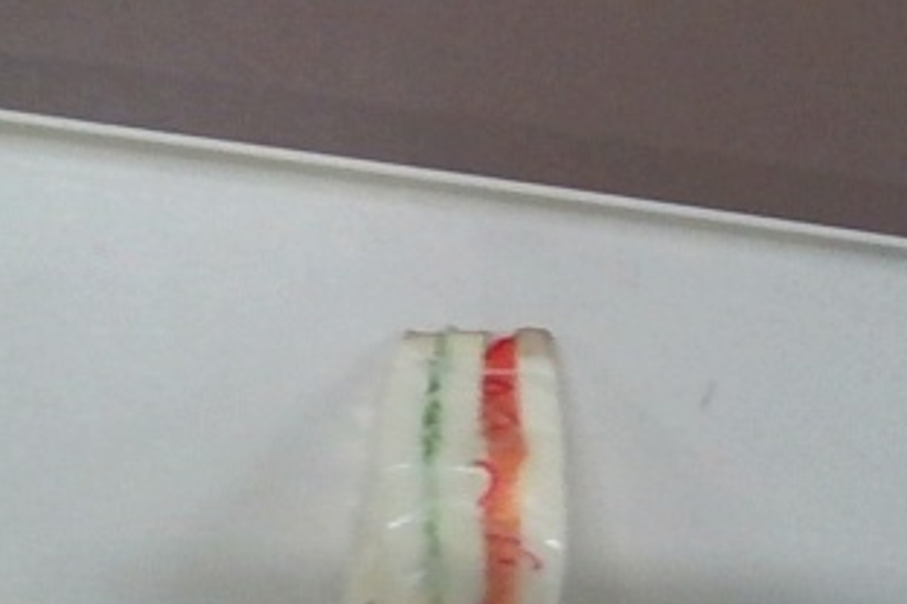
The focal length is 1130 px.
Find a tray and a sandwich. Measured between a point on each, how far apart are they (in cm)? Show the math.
Tray: pixel (56, 474), depth: about 33.3 cm
Sandwich: pixel (457, 579), depth: about 30.0 cm
Offset across the image: about 12.2 cm
Depth offset = 33.3 - 30.0 = 3.3 cm
Straight-line distance = sqrt(offset across the image^2 + depth offset^2) = sqrt(12.2^2 + 3.3^2) = 12.6 cm
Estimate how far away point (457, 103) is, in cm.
34.0
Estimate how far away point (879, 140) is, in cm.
35.2
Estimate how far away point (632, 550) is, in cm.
34.9
